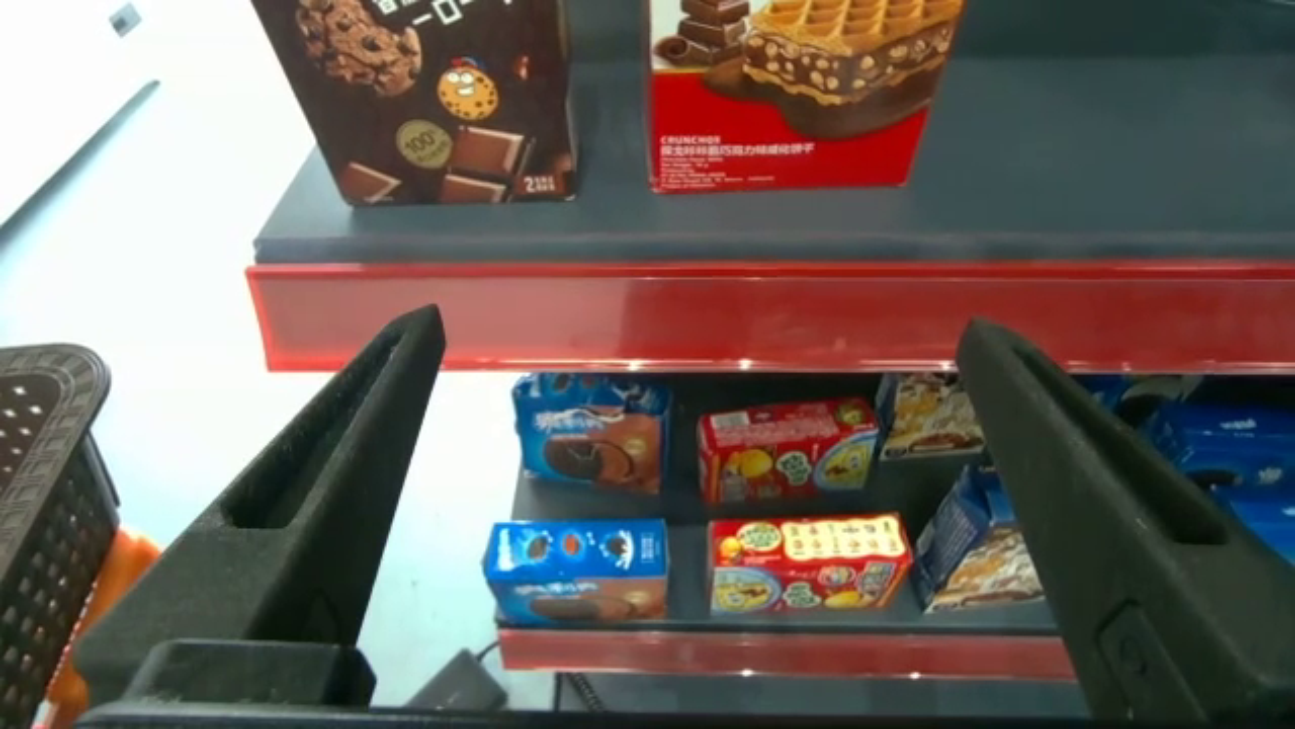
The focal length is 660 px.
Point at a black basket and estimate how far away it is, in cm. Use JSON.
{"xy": [41, 505], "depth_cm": 23.9}
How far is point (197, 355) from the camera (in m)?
1.551
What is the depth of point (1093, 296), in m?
0.224
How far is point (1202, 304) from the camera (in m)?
0.223
